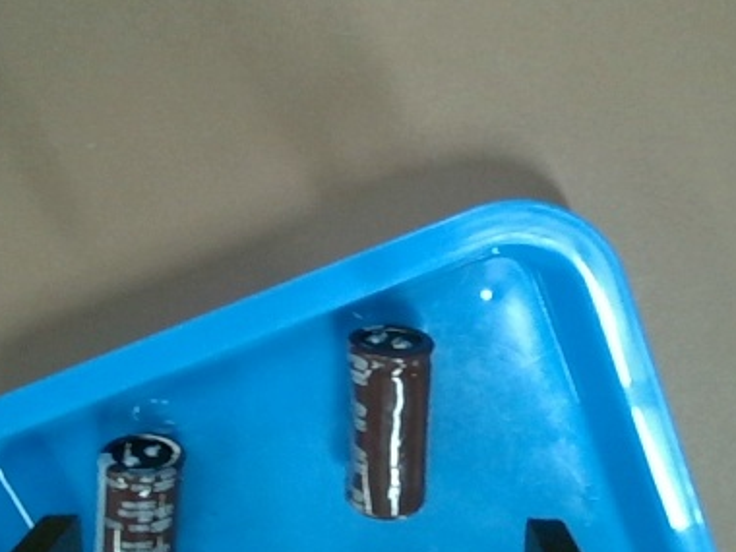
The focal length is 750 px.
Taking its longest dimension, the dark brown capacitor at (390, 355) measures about 6.5cm.
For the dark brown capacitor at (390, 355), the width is 2.4cm.
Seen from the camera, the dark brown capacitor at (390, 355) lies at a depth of 24.1cm.
